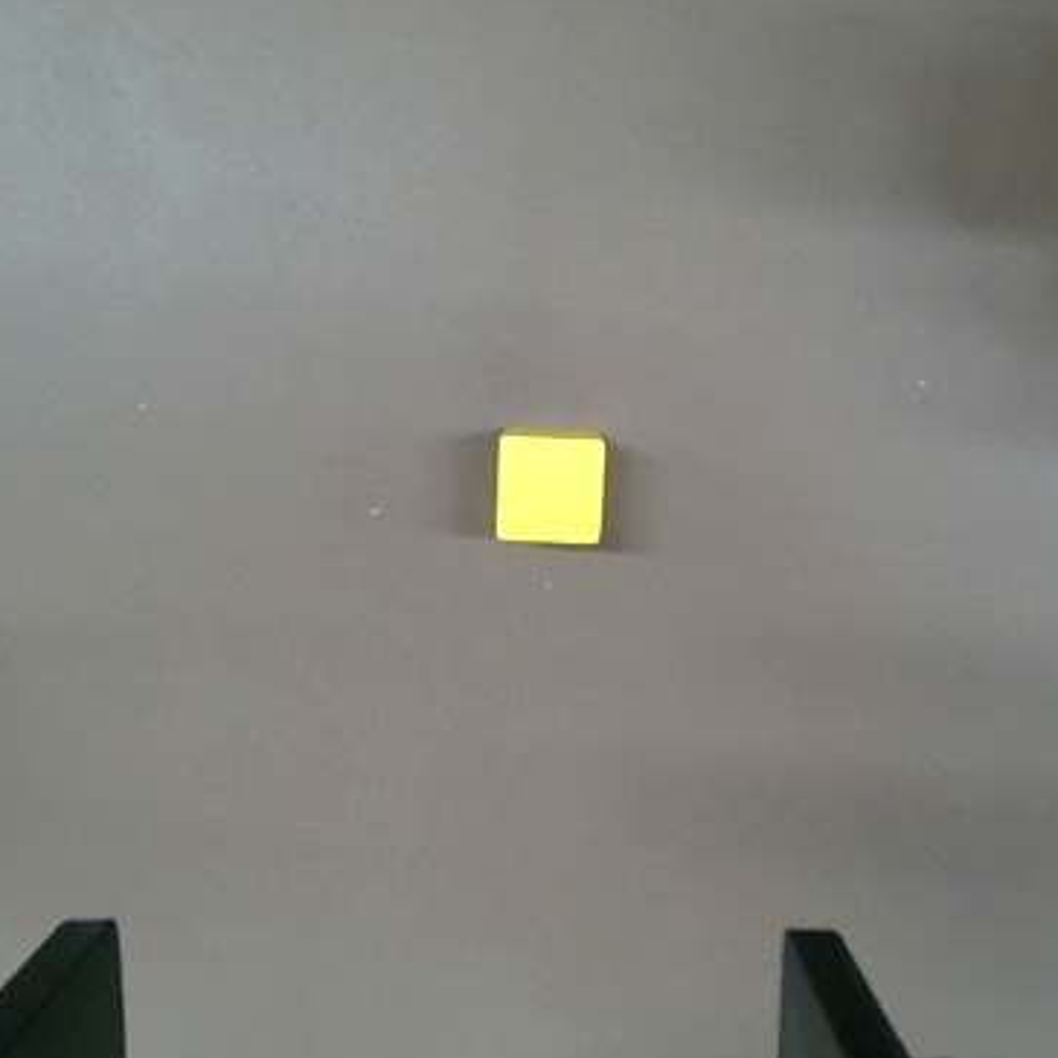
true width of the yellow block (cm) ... 5.0
